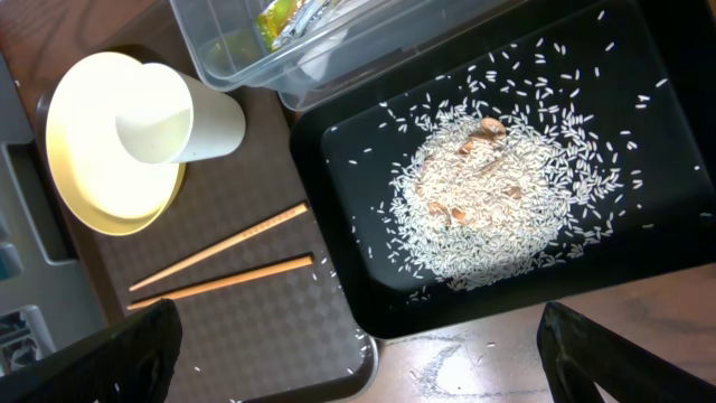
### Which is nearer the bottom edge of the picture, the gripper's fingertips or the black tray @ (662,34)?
The gripper's fingertips.

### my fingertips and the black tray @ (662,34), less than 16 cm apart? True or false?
False.

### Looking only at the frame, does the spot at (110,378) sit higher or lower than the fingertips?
Lower.

